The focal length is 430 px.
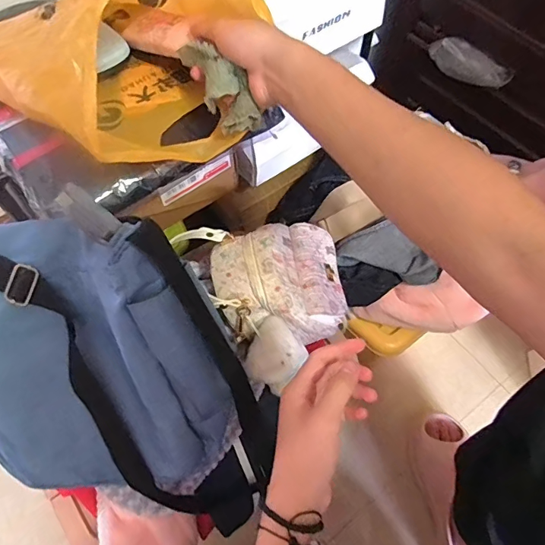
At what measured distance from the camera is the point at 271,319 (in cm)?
54.5

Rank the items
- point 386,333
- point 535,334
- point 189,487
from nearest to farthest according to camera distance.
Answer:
point 535,334
point 189,487
point 386,333

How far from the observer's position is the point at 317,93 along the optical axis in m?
0.345

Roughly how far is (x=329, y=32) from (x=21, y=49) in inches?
13.78

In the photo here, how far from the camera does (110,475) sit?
43.9 centimetres

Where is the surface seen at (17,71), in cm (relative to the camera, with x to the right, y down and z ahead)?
(-23.1, -18.2, 38.5)

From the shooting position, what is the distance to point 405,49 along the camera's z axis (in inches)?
40.10

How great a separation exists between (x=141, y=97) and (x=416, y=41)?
2.573 ft

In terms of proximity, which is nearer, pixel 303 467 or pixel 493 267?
pixel 493 267

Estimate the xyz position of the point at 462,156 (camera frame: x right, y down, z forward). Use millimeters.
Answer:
(127, -78, 293)

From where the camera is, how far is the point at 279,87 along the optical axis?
37.4 centimetres

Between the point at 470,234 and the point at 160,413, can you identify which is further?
the point at 160,413

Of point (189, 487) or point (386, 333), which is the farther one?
point (386, 333)

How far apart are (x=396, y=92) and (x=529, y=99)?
12.41 inches

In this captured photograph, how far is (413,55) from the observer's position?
1.017 m

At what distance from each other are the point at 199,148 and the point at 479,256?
28.0 cm

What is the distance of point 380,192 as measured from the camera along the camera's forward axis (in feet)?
1.080

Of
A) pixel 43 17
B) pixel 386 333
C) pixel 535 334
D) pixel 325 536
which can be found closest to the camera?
pixel 535 334

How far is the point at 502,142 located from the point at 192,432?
92.7 centimetres

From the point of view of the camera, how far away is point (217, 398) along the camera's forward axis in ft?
1.390

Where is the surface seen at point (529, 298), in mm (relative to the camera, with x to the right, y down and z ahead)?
(157, 16, 268)

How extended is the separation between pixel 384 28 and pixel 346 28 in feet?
1.830

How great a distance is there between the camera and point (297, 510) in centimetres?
31.3
